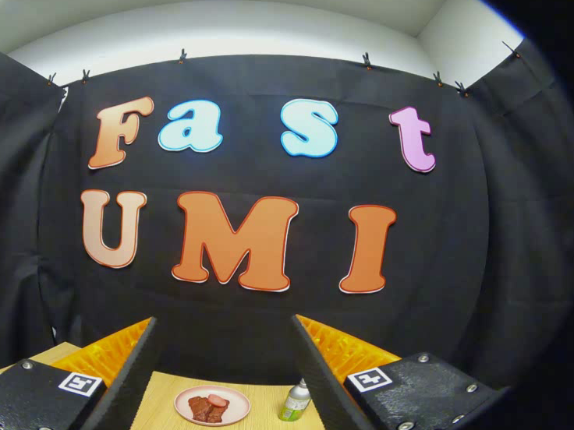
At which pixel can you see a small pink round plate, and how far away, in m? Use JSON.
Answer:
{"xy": [212, 404], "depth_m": 0.465}

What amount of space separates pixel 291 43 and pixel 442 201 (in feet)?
3.075

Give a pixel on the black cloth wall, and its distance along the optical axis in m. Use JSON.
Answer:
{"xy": [226, 317], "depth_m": 0.720}

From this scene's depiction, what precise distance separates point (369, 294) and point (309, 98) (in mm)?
755

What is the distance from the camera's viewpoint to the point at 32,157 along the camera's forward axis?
0.677 m

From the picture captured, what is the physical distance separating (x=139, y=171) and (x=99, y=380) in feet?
2.903

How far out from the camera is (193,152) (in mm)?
782

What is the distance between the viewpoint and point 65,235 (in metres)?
0.760

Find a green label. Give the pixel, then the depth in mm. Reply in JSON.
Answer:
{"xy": [295, 402], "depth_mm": 443}

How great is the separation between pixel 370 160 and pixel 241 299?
2.084ft

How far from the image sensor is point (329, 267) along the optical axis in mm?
736

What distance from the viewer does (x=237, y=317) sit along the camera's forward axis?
0.720m

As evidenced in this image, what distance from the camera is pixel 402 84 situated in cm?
82.0

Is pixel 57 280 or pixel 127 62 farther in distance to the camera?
pixel 127 62

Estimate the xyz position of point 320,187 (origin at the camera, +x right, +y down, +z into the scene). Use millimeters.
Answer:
(102, -94, 765)

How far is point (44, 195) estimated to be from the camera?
0.751m

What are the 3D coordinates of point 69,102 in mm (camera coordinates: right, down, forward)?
(-1030, -677, 809)

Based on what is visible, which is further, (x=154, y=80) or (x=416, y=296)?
(x=154, y=80)

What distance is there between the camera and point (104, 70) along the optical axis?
87.0 cm

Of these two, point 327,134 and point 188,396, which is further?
point 327,134
